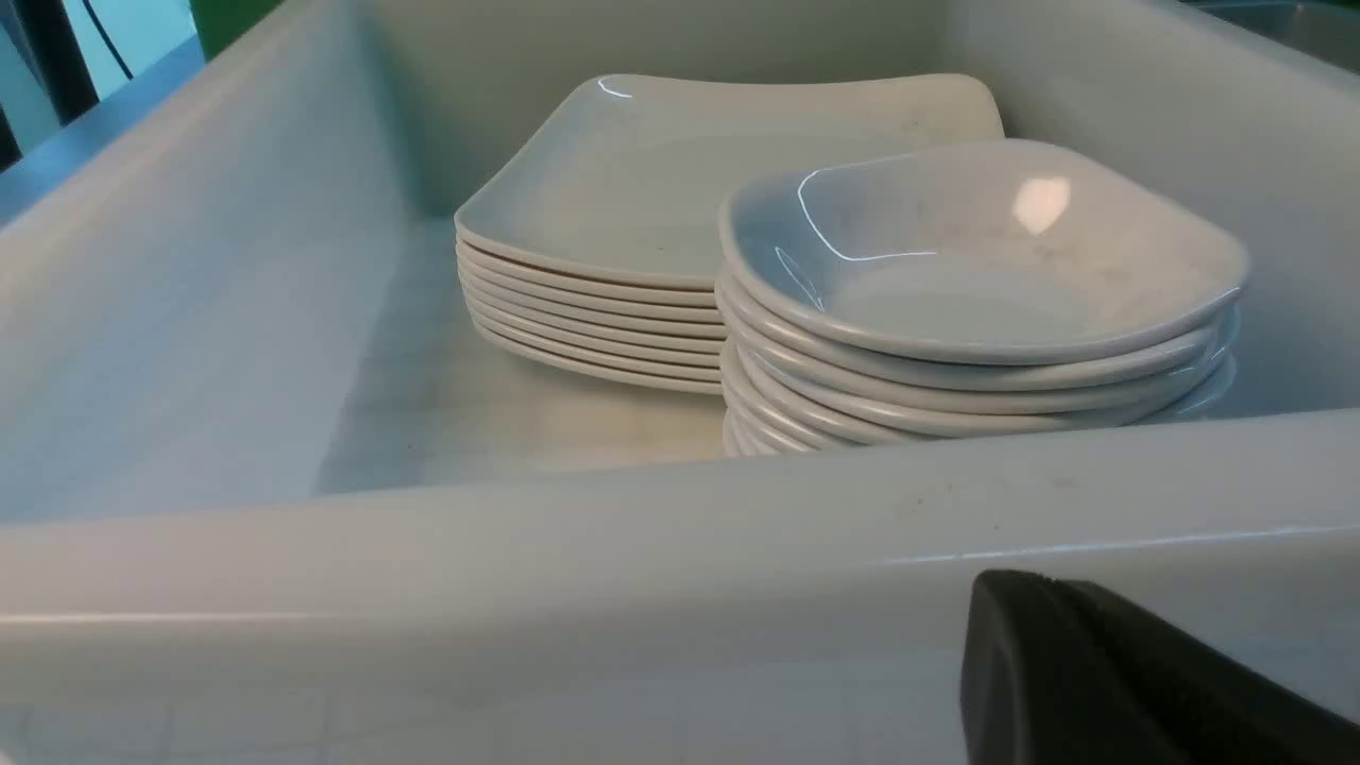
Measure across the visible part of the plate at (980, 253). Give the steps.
Physical span ≈ 12.0 cm
Opposite edges: (727, 261), (1240, 245)
Apparent span = √((1240 − 727)² + (261 − 245)²) = 513 px
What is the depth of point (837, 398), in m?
0.221
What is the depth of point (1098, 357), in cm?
20.4
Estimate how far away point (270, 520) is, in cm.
14.4
